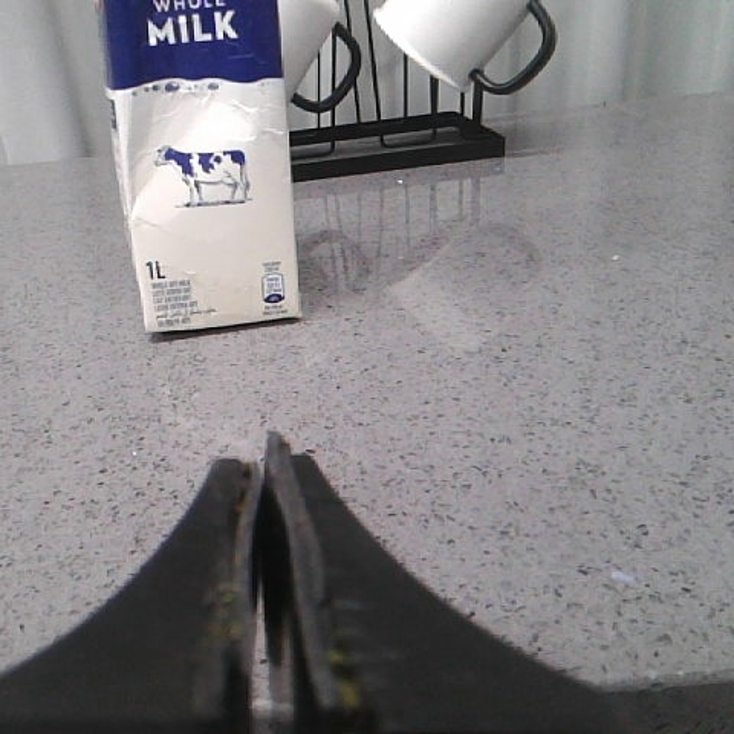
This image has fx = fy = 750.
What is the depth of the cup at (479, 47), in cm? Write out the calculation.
Actual size ≈ 10.6 cm
Edges: (398, 47), (554, 47)
Apparent size = 554 - 398 = 156 px
Distance from the camera = focal length · actual size / apparent size = 750 · 10.6 / 156 = 51.0 cm
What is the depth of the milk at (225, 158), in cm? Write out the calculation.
Actual size ≈ 7.2 cm
Edges: (116, 167), (287, 153)
Apparent size = √((287 - 116)² + (167 - 153)²) = 172 px
Distance from the camera = focal length · actual size / apparent size = 750 · 7.2 / 172 = 31.4 cm
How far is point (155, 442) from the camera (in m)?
0.277
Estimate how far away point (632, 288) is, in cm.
35.5
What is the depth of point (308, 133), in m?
0.679
